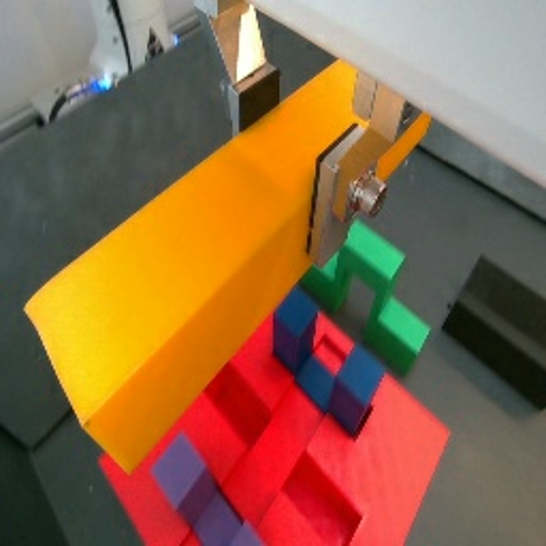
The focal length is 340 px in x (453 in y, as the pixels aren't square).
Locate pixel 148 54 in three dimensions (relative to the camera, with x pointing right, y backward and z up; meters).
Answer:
(-0.193, -0.539, 0.270)

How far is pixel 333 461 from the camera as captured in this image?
11.78 inches

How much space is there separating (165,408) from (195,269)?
1.52 inches

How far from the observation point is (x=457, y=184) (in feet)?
1.788

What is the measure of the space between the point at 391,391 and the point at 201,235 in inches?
10.66

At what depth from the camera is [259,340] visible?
356 millimetres

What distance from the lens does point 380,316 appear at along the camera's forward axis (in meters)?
0.378

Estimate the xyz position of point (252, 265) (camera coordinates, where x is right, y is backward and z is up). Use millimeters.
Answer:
(-5, -121, 3)

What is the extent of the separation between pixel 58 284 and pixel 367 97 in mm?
115

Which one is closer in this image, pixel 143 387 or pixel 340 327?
pixel 143 387

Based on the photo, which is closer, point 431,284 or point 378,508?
point 378,508

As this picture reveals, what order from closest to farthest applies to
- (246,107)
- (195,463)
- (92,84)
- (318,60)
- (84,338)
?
(84,338)
(246,107)
(195,463)
(318,60)
(92,84)

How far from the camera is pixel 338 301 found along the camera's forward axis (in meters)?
0.419

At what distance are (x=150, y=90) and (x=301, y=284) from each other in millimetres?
271

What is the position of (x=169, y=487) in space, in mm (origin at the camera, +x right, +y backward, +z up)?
(-70, -240, -115)

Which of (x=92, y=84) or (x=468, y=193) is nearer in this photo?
(x=468, y=193)

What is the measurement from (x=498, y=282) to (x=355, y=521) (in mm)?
292

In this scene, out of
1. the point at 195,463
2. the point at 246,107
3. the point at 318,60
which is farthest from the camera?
the point at 318,60

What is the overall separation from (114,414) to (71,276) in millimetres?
40

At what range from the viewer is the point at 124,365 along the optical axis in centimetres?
9.8

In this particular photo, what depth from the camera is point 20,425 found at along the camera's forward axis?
0.349 metres

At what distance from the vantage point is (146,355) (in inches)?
3.92

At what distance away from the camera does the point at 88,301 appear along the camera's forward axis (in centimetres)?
10.8
